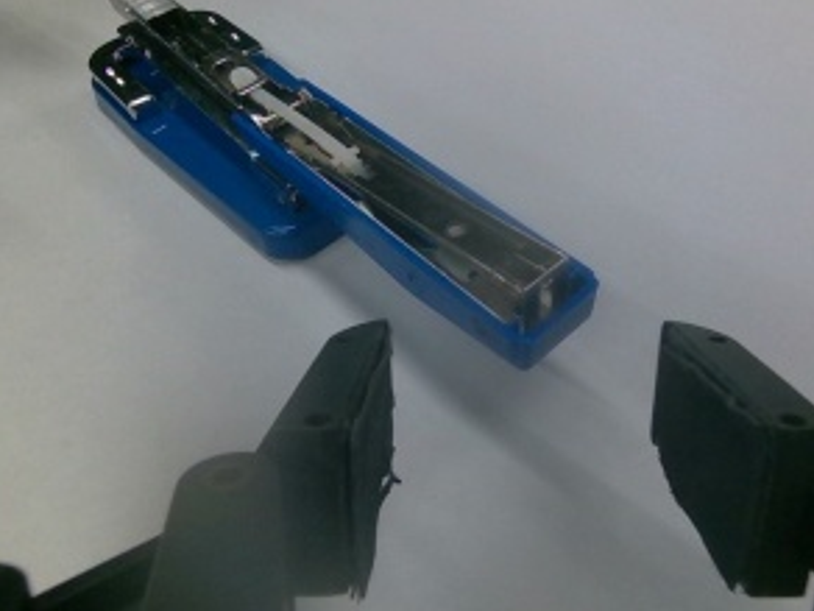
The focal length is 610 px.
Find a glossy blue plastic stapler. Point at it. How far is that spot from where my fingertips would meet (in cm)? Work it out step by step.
Where the fingertips would meet: at (518, 363), depth ≈ 11.2 cm
Glossy blue plastic stapler: at (308, 179), depth ≈ 15.5 cm
Forward = object depth − fingertip depth = 15.5 − 11.2 = 4.3 cm
Right of the fingertips ≈ -5.0 cm
Down from the fingertips ≈ -4.5 cm
Total distance = √(forward² + right² + down²) = √(4.3² + (-5.0)² + (-4.5)²) = 8.0 cm
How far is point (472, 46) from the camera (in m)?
0.24
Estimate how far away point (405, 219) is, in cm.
14.0
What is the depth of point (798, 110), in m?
0.21
